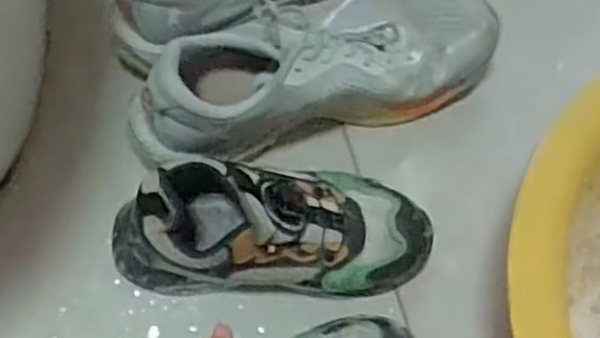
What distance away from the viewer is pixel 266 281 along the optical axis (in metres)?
0.497

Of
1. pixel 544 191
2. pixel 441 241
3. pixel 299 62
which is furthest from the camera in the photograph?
pixel 441 241

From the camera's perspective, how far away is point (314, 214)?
19.25 inches

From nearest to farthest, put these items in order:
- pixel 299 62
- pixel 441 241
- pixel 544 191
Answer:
1. pixel 544 191
2. pixel 299 62
3. pixel 441 241

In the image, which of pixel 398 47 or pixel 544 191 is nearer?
pixel 544 191

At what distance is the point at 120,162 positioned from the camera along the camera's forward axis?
0.549 metres

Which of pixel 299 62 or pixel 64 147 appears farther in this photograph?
pixel 64 147

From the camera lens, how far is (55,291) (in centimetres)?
52.3

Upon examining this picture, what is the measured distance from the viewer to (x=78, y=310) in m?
0.521

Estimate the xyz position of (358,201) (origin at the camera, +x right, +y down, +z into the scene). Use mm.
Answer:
(41, 23, 513)

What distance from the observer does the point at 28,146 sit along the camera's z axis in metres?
0.560

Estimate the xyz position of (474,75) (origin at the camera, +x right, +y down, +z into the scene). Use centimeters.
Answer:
(13.5, -7.3, 57.1)

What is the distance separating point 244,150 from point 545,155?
0.218 metres

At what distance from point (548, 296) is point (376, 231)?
0.128 meters

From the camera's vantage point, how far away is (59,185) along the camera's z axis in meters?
0.552

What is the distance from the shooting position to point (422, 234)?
51.4 cm

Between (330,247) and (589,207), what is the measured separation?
18.5cm

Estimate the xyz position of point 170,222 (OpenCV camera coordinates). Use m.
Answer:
(-0.084, 0.035, 0.475)

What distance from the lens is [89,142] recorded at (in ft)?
1.848

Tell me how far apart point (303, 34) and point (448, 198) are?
0.172 meters

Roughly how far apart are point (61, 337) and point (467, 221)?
0.307m

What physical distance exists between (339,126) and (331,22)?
8.4 cm

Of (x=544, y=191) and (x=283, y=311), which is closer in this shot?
(x=544, y=191)
